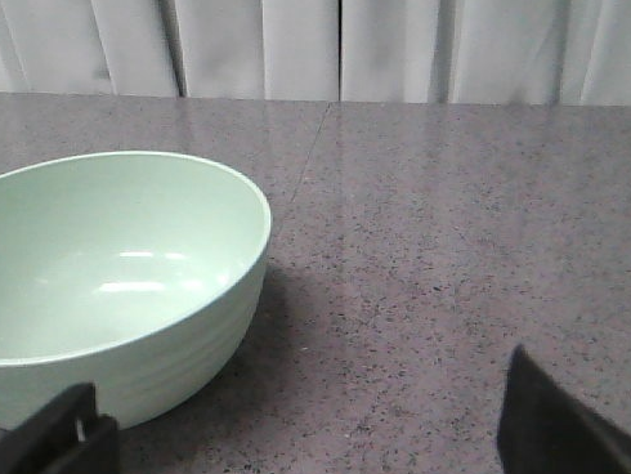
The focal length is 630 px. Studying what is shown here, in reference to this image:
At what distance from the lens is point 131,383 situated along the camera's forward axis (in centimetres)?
26.7

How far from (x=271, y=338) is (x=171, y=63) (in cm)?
47.8

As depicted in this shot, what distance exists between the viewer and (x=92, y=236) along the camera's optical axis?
0.413 metres

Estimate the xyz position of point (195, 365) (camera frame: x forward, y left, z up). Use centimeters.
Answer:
(28.7, 5.5, -5.9)

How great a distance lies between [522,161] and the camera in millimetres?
599

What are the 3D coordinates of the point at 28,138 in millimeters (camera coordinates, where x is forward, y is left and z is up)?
(677, 308, 106)

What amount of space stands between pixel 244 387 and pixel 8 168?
39.5 centimetres

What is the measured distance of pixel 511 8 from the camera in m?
0.665

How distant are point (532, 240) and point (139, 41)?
507 mm

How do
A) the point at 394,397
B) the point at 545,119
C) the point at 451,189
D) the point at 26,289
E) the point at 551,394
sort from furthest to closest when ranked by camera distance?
the point at 545,119 > the point at 451,189 > the point at 26,289 > the point at 394,397 > the point at 551,394

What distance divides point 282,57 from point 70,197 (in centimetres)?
39.4

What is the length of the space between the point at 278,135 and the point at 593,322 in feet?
1.221

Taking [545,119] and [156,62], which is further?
[156,62]

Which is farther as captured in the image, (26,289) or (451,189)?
(451,189)

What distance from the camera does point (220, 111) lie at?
2.398 ft

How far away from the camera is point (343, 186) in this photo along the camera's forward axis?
22.31 inches

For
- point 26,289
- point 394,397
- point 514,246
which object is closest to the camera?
point 394,397

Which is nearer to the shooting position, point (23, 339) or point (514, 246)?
point (23, 339)

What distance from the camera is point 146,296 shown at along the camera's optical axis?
40.9 cm

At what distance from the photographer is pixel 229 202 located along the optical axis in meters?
0.380

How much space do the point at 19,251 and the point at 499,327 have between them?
0.302 m

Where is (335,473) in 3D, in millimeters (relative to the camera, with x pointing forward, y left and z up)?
(311, -10, -116)

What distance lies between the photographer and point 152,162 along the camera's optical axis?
403mm
